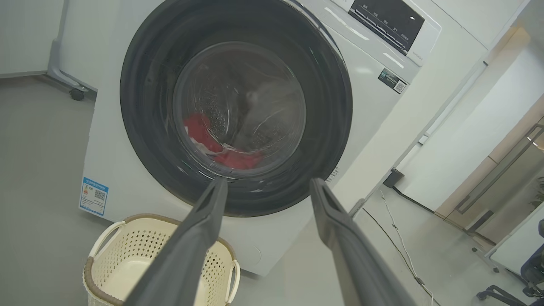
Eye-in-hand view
Along the viewing direction, how far away is the point at <465, 50>?
Close to 83.4 cm.
Give me the depth of the dark QR sticker at <391, 80>.
Estimated at 41.1 cm.
Estimate the true distance between the dark QR sticker at <391, 80> and the blue label at <94, 196>.
It comes to 71.7 cm.
Report the point-to-point distance between the point at <357, 171> and the point at <440, 58>.
roughly 61.3 cm
Which is the more faraway one, the blue label at <94, 196> or the point at <446, 265>?
I think the point at <446, 265>.
Is it the point at <95, 41> or the point at <307, 131> that's closer to the camera?
The point at <307, 131> is closest.
Of the point at <313, 138> and the point at <357, 171>, which has the smaller depth?
It looks like the point at <313, 138> is nearer.
Camera-to-point at <440, 58> range?
About 85.3 cm.
